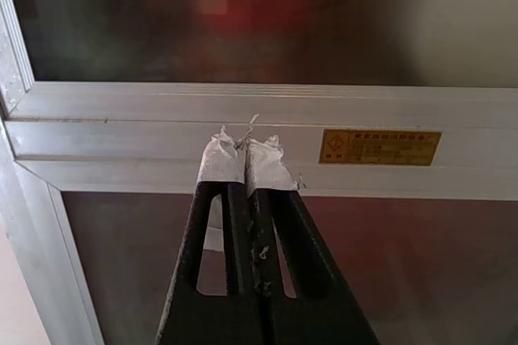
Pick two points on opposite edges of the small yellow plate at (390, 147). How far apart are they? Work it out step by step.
Actual size ≈ 9.2 cm
Edges: (321, 146), (437, 149)
Size in pixels = √((437 − 321)² + (149 − 146)²) = 116 px
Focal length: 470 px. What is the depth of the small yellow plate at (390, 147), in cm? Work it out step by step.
Distance = focal length × actual size ÷ size in pixels = 470 × 9.2 ÷ 116 = 37.3 cm
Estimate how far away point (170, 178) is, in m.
0.409
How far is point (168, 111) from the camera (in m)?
0.373
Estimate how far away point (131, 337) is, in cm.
58.1
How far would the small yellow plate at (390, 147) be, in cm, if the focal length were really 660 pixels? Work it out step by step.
Distance = focal length × actual size ÷ size in pixels = 660 × 9.2 ÷ 116 = 52.3 cm
